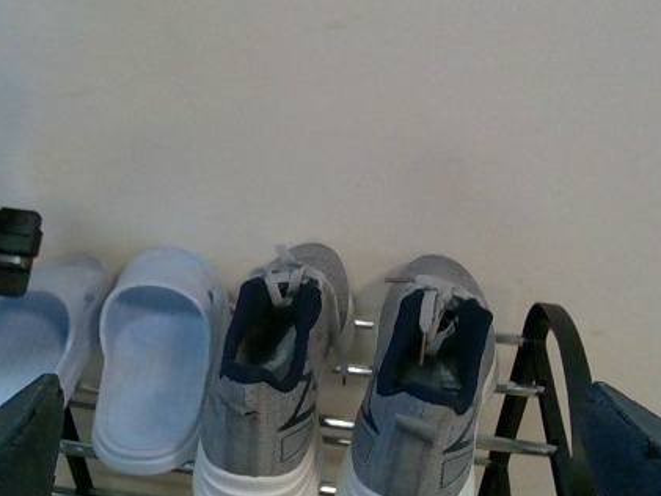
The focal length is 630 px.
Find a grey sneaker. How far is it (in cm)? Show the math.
Position in the image: (405, 485)
Edge pixels: (365, 396), (476, 423)
Span in pixels = √((476 − 365)² + (423 − 396)²) = 114 px
Actual span ≈ 6.4 cm
Distance from the camera = focal length × actual span / span in pixels = 630 × 6.4 / 114 = 35.4 cm
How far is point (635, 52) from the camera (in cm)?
45.8
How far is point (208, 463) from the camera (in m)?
0.40
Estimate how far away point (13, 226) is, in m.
0.40
